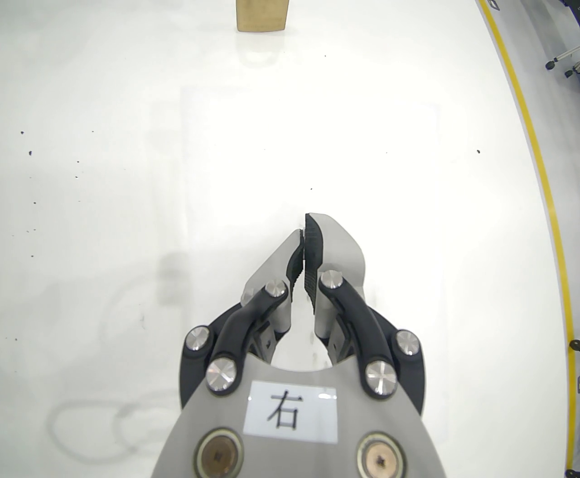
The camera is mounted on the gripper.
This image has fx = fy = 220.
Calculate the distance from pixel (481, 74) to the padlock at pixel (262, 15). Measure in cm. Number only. 24.9
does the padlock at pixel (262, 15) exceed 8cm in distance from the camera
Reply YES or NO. YES
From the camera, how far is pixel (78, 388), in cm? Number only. 12.6
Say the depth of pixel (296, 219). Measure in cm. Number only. 16.7
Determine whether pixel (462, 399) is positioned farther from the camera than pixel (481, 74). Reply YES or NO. NO
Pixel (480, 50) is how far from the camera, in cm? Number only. 23.9
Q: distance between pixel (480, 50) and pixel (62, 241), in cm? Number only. 45.5
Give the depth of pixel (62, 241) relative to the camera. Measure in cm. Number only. 13.8
